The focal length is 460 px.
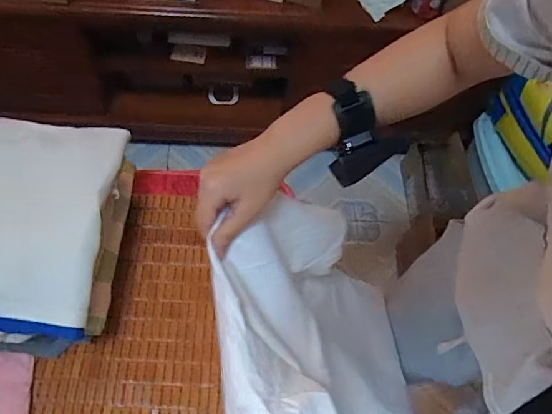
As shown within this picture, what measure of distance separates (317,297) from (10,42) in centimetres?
106.2

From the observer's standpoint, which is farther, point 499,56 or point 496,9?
point 499,56

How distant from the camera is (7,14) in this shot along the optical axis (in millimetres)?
1068

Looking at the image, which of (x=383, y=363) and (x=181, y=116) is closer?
(x=383, y=363)

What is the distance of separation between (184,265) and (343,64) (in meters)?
0.693

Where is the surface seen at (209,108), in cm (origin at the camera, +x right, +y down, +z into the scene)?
(-21.1, -30.9, 142.1)

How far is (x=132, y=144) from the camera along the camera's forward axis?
1.513m

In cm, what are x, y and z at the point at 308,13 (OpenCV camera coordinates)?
(7.3, -46.1, 109.7)

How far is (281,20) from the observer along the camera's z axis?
44.06 inches

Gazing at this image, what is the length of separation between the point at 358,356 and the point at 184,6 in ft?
2.812

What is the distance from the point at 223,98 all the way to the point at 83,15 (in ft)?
1.619

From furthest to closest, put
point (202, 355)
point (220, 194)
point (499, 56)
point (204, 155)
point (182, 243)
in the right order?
point (204, 155) → point (182, 243) → point (202, 355) → point (220, 194) → point (499, 56)

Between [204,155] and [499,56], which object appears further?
[204,155]

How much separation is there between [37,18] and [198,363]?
920mm

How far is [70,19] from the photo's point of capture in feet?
3.524

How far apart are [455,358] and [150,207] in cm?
55.4

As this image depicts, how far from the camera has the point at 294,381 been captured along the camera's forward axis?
0.416 metres

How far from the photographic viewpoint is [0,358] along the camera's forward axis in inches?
26.07

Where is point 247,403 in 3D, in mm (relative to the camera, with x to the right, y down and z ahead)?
(-25, 158, 373)

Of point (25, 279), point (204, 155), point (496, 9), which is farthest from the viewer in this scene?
point (204, 155)

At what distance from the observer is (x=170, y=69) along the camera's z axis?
4.220 ft

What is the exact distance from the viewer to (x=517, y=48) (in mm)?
320

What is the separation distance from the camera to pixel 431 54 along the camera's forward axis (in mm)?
445
